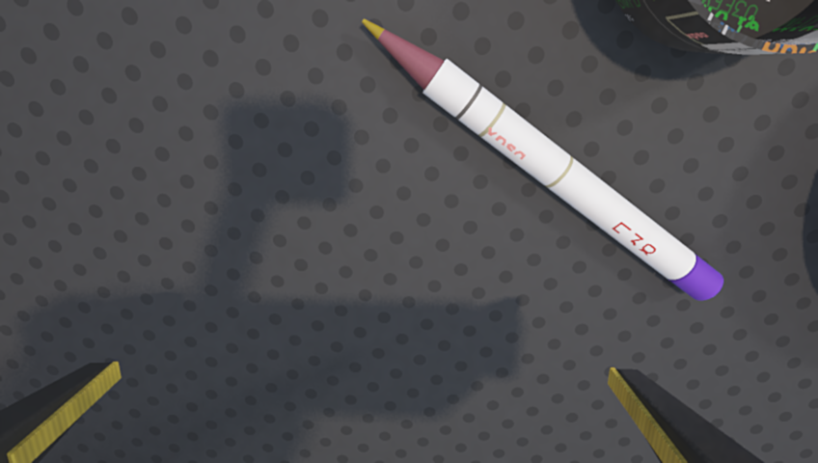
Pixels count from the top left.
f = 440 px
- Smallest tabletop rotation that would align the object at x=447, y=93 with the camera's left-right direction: 36°
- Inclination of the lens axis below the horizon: 69°
